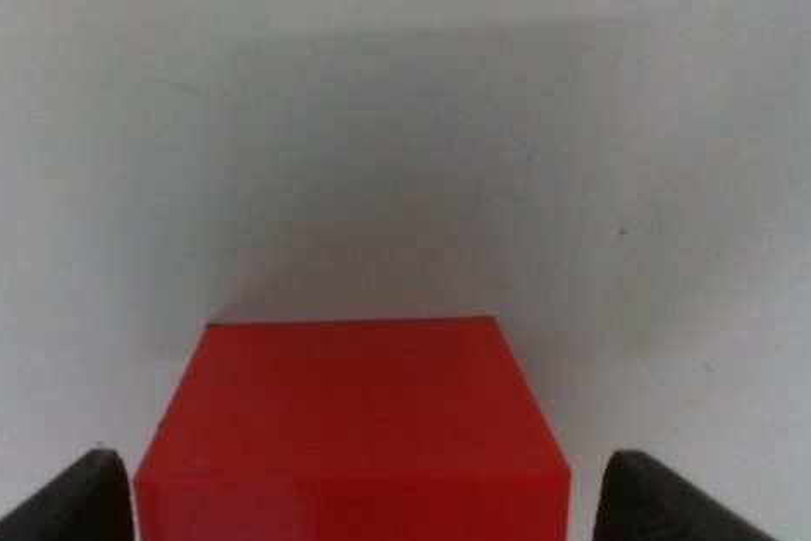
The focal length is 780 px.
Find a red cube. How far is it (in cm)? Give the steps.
Pixel: (352, 481)
Endpoints: (138, 468), (567, 468)
Size in pixels = 567 - 138 = 429 px
Real size ≈ 5.4 cm
Depth = focal length × real size / size in pixels = 780 × 5.4 / 429 = 9.8 cm
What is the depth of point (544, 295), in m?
0.141
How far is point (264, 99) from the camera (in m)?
0.129
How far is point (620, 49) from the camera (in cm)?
12.6
